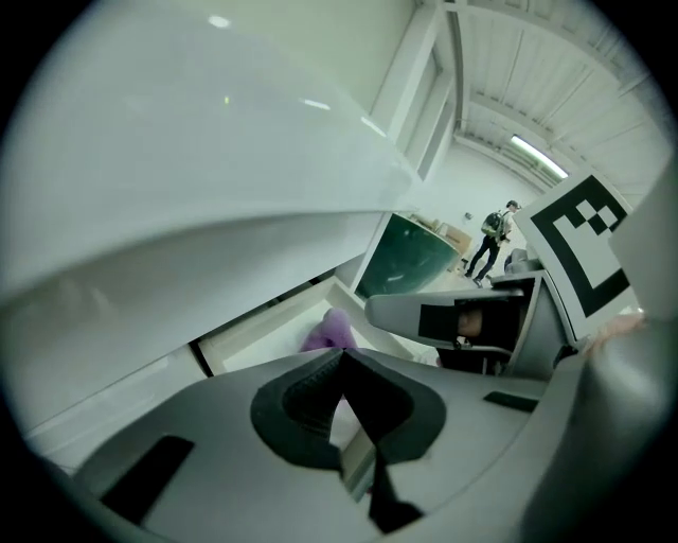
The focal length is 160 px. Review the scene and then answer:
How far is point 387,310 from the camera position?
12.2 centimetres

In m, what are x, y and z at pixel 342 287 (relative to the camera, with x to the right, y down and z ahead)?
(0.003, 0.038, 0.313)

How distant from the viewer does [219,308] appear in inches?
3.52

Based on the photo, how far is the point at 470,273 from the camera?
260.4 centimetres

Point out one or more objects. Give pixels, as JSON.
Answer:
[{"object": "cloth", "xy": [329, 330]}]

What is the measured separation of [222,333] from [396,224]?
697mm

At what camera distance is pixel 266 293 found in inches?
4.90

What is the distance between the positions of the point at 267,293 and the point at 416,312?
4.55 inches

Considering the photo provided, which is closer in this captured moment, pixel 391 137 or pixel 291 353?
pixel 291 353

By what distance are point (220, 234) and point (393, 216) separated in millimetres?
677

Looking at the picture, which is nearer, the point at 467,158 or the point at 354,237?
the point at 354,237

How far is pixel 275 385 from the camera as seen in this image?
5.4 cm

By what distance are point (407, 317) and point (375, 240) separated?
0.653 feet

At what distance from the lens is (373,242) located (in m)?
0.28

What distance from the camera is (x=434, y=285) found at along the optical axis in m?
1.75

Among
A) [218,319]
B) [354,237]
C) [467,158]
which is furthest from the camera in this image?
[467,158]

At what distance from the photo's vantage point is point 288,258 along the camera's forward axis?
0.400 feet

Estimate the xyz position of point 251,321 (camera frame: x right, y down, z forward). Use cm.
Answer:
(-11.8, 7.0, 19.0)
